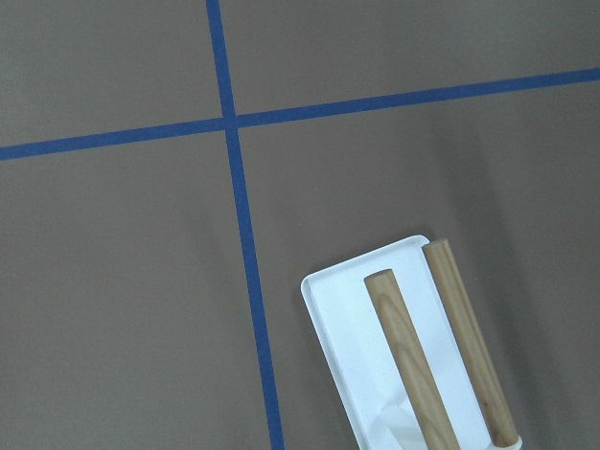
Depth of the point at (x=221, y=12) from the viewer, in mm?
The point at (x=221, y=12) appears at a camera distance of 348 mm.
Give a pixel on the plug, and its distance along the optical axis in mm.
I don't see any plug in this image.
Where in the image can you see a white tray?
(x=352, y=331)
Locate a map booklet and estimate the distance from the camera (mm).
No map booklet in view, so I can't say.
